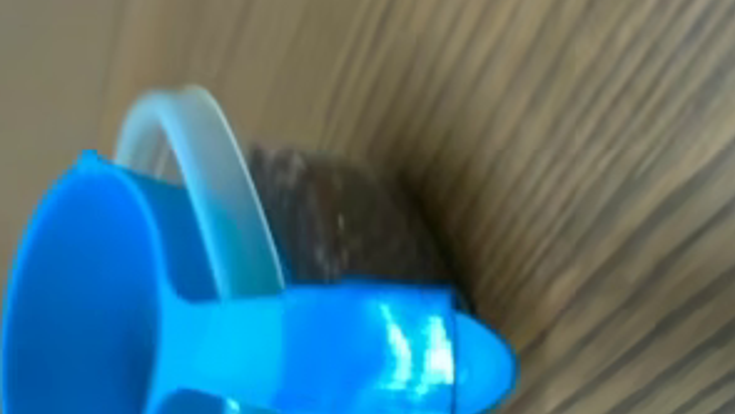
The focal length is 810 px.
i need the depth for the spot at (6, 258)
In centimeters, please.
67.2 centimeters.

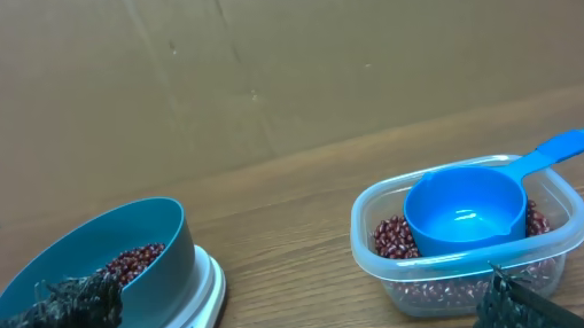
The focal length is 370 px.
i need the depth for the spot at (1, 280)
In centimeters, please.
58.9 centimeters.

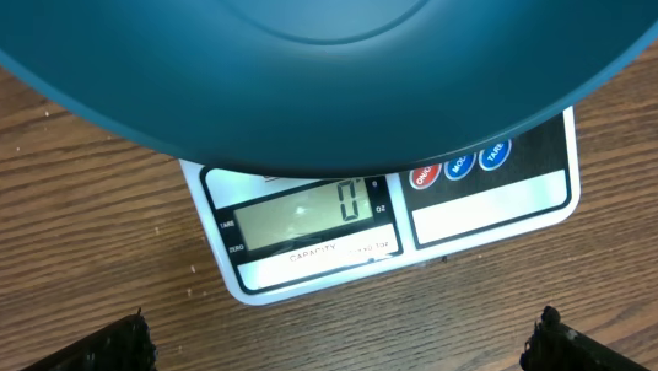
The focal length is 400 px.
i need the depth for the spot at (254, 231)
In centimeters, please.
15.8 centimeters.

